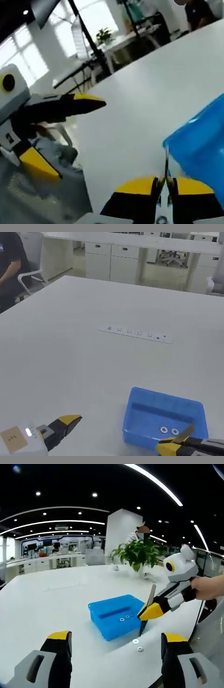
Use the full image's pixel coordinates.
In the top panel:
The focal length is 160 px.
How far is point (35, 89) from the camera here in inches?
161.27

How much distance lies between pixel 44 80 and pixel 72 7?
359.1 cm

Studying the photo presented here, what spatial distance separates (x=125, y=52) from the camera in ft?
9.247

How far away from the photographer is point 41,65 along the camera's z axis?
3890mm

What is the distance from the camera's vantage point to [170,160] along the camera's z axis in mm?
221

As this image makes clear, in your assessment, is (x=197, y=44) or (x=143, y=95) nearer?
(x=143, y=95)

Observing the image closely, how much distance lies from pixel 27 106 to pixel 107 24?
4.200 metres

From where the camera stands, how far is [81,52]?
88.4 centimetres

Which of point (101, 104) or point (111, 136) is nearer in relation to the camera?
point (101, 104)

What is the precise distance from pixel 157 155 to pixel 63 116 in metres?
0.158

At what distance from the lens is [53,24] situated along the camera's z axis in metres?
3.551

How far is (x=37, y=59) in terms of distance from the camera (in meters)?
3.819

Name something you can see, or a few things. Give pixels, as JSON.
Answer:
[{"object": "tweezers", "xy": [165, 169]}]

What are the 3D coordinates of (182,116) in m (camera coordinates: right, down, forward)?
(0.129, 0.011, 0.281)

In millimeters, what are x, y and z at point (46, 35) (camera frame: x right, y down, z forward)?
(-1831, -1836, 3637)

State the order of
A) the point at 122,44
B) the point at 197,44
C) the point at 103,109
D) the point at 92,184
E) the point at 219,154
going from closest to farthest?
1. the point at 219,154
2. the point at 92,184
3. the point at 103,109
4. the point at 197,44
5. the point at 122,44

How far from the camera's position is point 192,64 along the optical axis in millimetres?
434

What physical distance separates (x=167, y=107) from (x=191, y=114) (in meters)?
0.067
